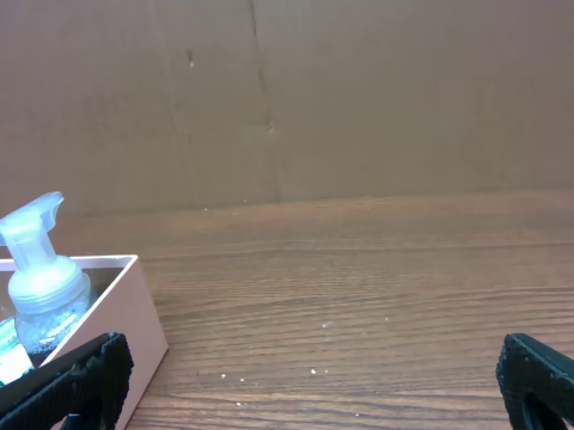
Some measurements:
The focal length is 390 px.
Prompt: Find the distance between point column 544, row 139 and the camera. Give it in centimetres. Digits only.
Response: 54.3

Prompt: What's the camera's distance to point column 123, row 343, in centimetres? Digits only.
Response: 9.8

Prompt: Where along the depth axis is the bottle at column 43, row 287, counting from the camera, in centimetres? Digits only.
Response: 25.5

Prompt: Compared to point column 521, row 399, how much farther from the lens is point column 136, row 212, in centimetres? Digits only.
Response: 59.6

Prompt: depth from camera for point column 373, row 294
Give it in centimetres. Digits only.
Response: 40.0

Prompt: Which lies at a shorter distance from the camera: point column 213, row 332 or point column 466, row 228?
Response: point column 213, row 332

